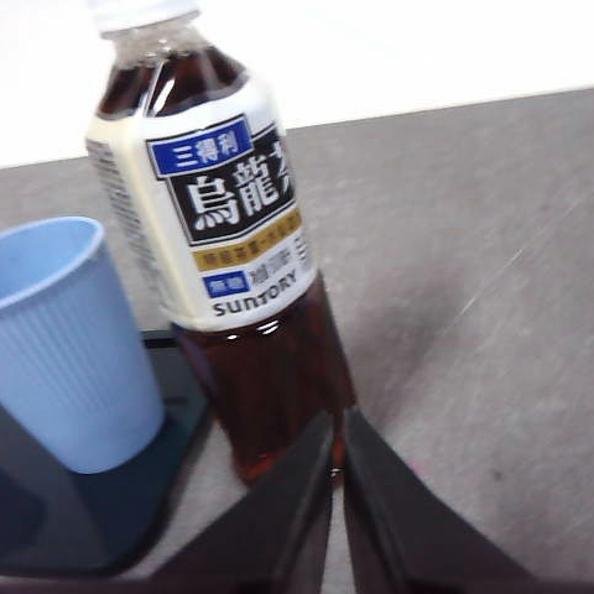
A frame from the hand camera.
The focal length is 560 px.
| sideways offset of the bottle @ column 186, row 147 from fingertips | 47 millimeters left. |
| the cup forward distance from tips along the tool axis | 97 millimeters. |
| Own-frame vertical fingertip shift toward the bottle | Up. |
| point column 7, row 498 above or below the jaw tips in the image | Below. |
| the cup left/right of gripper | Left. |
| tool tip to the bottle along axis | 74 millimeters. |
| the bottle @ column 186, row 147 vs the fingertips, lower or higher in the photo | Higher. |
